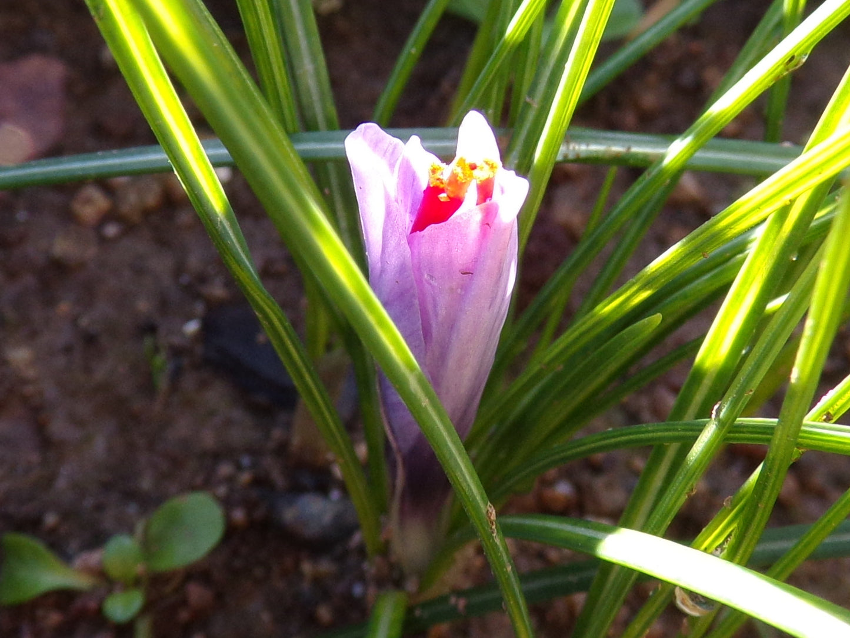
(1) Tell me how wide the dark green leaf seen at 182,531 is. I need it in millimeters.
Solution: 10 mm
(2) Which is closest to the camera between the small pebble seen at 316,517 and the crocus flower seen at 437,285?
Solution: the crocus flower
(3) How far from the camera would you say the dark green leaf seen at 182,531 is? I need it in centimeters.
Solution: 17.0 cm
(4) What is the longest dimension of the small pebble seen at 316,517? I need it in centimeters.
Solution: 1.4 cm
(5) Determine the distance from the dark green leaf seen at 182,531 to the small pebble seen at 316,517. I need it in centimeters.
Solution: 2.3 cm
